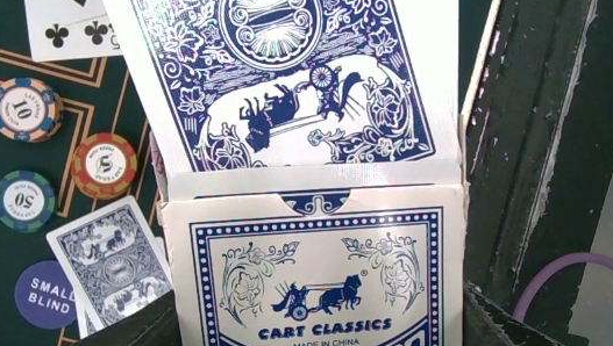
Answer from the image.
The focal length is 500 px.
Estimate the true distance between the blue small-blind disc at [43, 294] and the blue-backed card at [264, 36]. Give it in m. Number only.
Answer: 0.319
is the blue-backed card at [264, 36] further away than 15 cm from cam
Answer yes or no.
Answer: no
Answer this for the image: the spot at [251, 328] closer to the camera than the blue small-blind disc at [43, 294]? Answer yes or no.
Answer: yes
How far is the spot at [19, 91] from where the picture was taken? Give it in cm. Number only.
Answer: 33.9
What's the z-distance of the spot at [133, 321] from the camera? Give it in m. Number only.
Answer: 0.108
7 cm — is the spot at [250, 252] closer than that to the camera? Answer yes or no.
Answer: no
